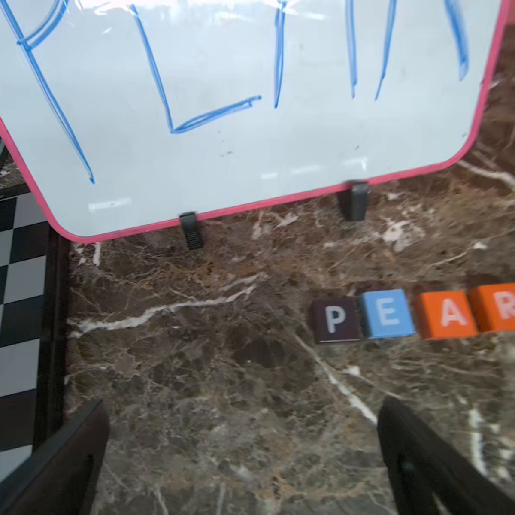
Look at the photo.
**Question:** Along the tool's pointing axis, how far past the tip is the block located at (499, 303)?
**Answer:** 4.0 inches.

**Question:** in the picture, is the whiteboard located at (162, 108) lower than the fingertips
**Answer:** No.

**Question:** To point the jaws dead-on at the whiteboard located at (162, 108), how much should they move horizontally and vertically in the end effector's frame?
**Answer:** Left: 2.2 inches, up: 3.1 inches.

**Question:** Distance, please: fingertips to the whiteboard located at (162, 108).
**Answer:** 7.3 inches.

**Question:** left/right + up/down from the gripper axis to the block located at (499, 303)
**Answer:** Right: 7.1 inches, down: 1.4 inches.

